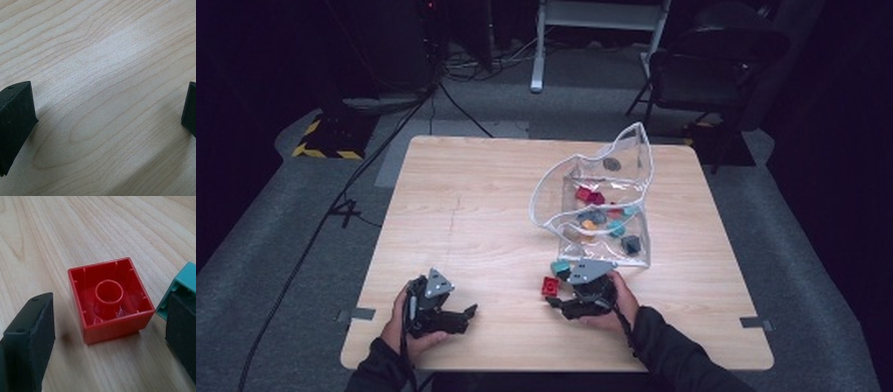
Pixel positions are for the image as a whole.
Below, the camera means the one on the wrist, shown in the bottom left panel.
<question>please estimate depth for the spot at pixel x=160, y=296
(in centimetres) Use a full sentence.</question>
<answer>The depth of the spot at pixel x=160, y=296 is 12.5 centimeters.</answer>
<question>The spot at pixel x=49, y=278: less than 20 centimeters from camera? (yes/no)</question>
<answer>Yes</answer>
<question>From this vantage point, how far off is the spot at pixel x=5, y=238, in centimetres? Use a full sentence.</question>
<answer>In camera coordinates, the spot at pixel x=5, y=238 has a depth of 14.3 centimeters.</answer>
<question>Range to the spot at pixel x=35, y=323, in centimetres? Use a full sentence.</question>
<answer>The camera sees the spot at pixel x=35, y=323 at a depth of 7.1 centimeters.</answer>
